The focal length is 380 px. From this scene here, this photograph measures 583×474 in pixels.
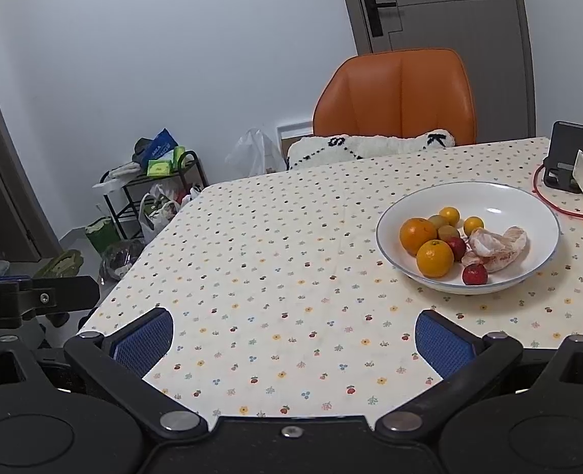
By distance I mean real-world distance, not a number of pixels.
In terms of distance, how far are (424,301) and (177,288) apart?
31.1 centimetres

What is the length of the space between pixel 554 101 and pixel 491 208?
1.412 metres

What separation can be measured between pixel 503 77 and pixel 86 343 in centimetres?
202.0

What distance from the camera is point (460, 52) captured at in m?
1.552

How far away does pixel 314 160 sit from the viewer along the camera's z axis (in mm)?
993

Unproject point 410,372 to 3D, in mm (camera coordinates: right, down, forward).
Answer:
(98, 113, 291)

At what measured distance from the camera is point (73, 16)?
1.776m

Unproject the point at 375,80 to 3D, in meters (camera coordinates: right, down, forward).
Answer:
(0.232, -0.429, 0.966)

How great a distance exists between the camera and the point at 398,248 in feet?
1.346

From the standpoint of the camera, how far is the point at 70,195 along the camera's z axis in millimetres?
2527

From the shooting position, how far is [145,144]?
2.102m

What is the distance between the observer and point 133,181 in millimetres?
2099

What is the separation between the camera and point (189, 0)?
166.3cm

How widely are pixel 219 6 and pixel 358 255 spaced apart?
176.4cm

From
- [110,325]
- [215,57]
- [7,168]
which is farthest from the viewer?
[7,168]

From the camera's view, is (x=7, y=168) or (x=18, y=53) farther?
(x=7, y=168)

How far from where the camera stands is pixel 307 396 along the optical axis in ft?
0.976

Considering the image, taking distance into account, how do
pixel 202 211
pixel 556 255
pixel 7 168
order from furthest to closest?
pixel 7 168, pixel 202 211, pixel 556 255

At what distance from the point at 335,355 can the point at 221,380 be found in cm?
10.8

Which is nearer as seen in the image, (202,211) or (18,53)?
(202,211)

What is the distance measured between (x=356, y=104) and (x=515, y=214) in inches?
27.93

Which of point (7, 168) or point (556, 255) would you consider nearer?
point (556, 255)

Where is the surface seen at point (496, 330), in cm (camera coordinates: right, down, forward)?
(18.2, 8.5, 29.7)
